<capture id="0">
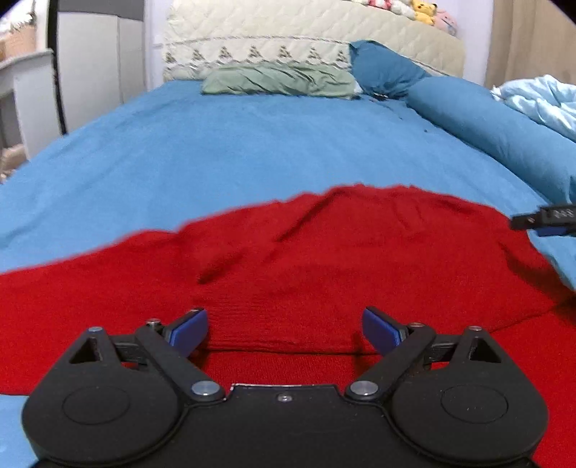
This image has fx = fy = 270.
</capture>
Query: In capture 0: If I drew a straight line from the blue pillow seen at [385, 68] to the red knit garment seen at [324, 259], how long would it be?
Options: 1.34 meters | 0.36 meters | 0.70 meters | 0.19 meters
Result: 1.34 meters
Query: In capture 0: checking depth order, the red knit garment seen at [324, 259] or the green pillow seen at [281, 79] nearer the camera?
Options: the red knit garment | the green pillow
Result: the red knit garment
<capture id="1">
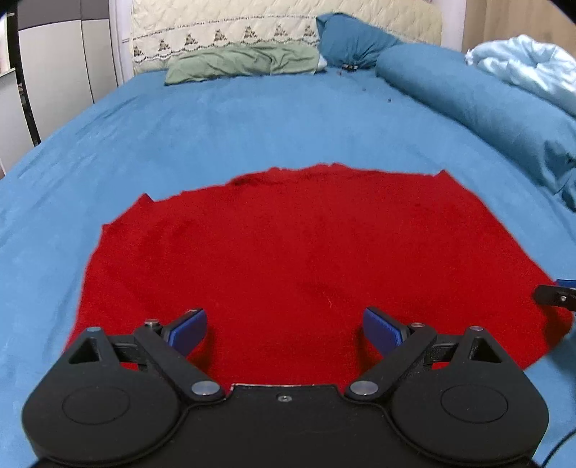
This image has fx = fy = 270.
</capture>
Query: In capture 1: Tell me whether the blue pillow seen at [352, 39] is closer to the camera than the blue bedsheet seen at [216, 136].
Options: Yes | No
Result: No
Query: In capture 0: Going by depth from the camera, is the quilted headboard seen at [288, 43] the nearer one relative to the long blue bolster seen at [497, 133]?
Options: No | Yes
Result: No
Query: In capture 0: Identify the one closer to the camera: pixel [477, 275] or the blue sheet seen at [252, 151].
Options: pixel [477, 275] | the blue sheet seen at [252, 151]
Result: pixel [477, 275]
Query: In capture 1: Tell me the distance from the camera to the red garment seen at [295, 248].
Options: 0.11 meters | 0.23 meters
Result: 0.23 meters
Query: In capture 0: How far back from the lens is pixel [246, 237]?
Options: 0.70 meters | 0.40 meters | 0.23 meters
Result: 0.23 meters
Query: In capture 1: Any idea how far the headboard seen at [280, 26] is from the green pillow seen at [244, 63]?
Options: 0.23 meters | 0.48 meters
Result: 0.48 meters
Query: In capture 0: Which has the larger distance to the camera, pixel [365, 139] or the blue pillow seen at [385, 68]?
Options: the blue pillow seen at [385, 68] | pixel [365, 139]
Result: the blue pillow seen at [385, 68]
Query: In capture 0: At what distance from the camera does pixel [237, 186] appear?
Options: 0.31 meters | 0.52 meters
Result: 0.31 meters
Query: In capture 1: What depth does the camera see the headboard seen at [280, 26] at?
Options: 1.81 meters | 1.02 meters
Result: 1.02 meters
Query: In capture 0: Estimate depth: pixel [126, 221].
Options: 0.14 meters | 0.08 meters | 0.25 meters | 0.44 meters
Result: 0.25 meters
